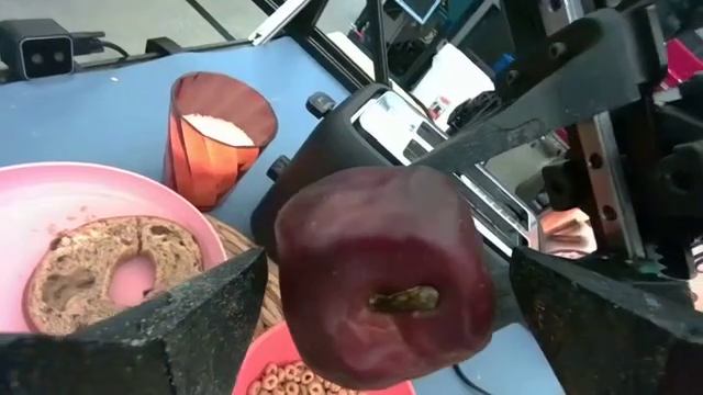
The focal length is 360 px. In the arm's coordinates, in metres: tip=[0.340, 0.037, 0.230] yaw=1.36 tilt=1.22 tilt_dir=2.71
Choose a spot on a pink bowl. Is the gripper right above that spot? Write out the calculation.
Pink bowl: at (280, 367)
Spot straight below the gripper: (388, 260)
Error right in the picture ≈ 0.047 m, ignoring height (the point only appears left of the landing spot because of the viewpoint)
Error up in the picture ≈ 0.041 m, ignoring height (the point only appears below the landing spot because of the viewpoint)
Picture right, in the arm's axes = (cos(yaw), sin(yaw)) = (cos(1.36), sin(1.36)) = (0.209, 0.978)
Picture up, in the arm's axes = (-sin(yaw), cos(yaw)) = (-0.978, 0.209)
Move = error right × picture right + error up × picture up = 0.047 × (0.209, 0.978) + 0.041 × (-0.978, 0.209) = (-0.030, 0.055) m
Goal = tip + move = (0.340, 0.037) + (-0.030, 0.055) = (0.310, 0.092) m
Length of the move = √((-0.030)² + 0.055²) = 0.063 m
Lined up (within 0.02 m)? 0.063 ≥ 0.02, so no
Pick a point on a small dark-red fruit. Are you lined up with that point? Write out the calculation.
Small dark-red fruit: at (379, 275)
Spot straight below the gripper: (388, 260)
Error right in the picture ≈ -0.013 m
Error up in the picture ≈ -0.018 m
Picture right, in the arm's axes = (cos(yaw), sin(yaw)) = (cos(1.36), sin(1.36)) = (0.209, 0.978)
Picture up, in the arm's axes = (-sin(yaw), cos(yaw)) = (-0.978, 0.209)
Move = error right × picture right + error up × picture up = -0.013 × (0.209, 0.978) + (-0.018) × (-0.978, 0.209) = (0.015, -0.016) m
Goal = tip + move = (0.340, 0.037) + (0.015, -0.016) = (0.355, 0.021) m
Length of the move = √(0.015² + (-0.016)²) = 0.022 m
Lined up (within 0.02 m)? 0.022 ≥ 0.02, so no
